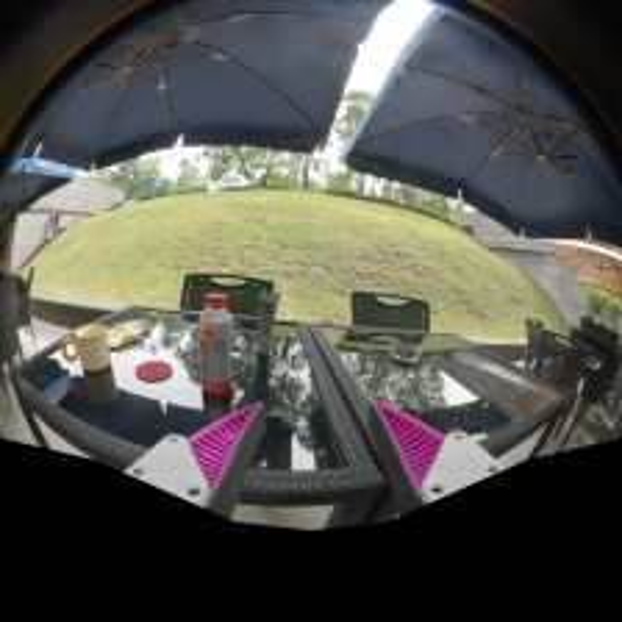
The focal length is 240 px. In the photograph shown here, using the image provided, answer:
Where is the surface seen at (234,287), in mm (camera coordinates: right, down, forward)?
(-380, -114, 1162)

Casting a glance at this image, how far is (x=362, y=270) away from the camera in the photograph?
3.745 meters

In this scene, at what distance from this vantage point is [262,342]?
61.4cm

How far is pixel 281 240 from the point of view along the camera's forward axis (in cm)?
382.2

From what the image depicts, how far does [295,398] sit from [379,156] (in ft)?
6.878

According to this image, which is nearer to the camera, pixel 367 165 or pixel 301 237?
pixel 367 165

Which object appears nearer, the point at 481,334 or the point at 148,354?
the point at 148,354

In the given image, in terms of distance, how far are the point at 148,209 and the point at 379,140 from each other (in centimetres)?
459.7

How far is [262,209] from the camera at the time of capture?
4209 mm

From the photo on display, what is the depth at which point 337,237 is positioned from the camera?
161.30 inches

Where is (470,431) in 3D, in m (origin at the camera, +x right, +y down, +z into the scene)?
(0.299, 0.228, 0.337)

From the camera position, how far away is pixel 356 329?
39.43 inches

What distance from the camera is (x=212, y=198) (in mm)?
4243

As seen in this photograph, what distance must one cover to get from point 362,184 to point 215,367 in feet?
16.951

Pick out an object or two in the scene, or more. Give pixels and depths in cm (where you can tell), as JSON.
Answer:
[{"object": "red-capped bottle", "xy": [215, 348], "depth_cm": 38.5}, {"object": "glass patio table", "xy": [334, 417]}, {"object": "cup", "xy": [93, 348]}]

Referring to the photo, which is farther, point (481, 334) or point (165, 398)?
point (481, 334)

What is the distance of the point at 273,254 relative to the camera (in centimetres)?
361.2

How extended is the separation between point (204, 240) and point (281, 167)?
2.243 metres
